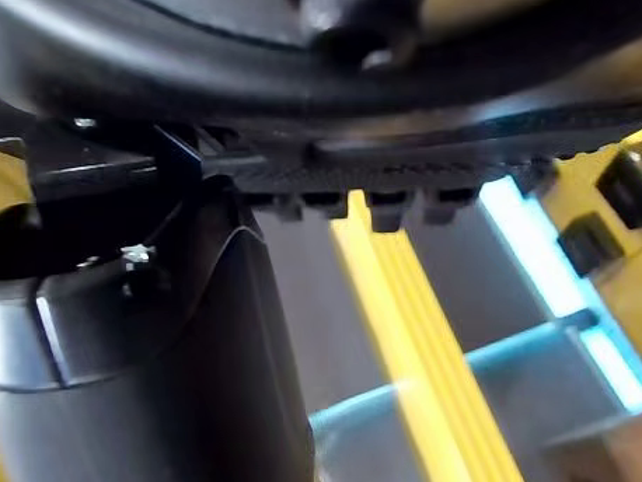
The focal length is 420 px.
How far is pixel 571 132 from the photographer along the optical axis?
0.225 feet

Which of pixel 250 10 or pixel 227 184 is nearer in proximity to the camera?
pixel 250 10

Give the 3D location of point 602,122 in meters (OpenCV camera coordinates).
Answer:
(0.044, -0.018, 0.067)

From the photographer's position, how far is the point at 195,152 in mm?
70

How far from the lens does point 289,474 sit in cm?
7.5

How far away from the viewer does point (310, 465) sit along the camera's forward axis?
8.7 cm

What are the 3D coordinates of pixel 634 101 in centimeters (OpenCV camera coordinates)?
(4.6, -2.0, 6.3)

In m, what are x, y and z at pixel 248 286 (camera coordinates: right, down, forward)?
(-0.012, 0.008, 0.069)

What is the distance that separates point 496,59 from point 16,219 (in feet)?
0.24

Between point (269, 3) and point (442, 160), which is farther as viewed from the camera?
point (442, 160)

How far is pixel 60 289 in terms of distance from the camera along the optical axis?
48 mm

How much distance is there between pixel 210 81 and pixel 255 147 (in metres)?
0.02

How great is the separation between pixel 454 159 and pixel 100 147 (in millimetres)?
57

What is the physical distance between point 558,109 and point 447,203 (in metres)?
0.03

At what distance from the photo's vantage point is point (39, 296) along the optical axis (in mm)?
48

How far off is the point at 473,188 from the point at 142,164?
6.1 centimetres

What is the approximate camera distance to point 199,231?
61 mm

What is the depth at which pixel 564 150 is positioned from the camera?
74 millimetres

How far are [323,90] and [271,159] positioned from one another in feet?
0.07

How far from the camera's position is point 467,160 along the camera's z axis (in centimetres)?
7.4
